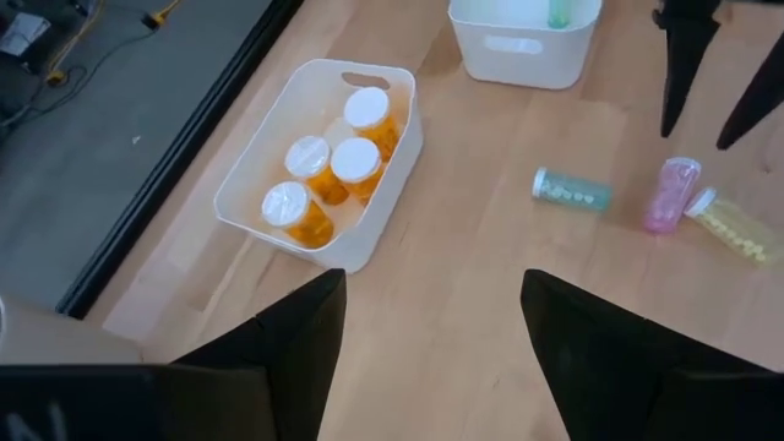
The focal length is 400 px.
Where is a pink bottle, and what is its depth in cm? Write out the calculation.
Location: (679, 173)
Endpoints: (655, 232), (686, 158)
Apparent size = √((686 − 655)² + (232 − 158)²) = 80 px
True size ≈ 6.6 cm
Distance = focal length × true size / apparent size = 400 × 6.6 / 80 = 33.0 cm
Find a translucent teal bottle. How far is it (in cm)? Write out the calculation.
Location: (567, 190)
Endpoints: (535, 181), (611, 200)
Apparent size = √((611 − 535)² + (200 − 181)²) = 78 px
True size ≈ 6.8 cm
Distance = focal length × true size / apparent size = 400 × 6.8 / 78 = 34.9 cm
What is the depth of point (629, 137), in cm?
38.0
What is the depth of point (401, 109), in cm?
41.1
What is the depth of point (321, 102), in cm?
45.3
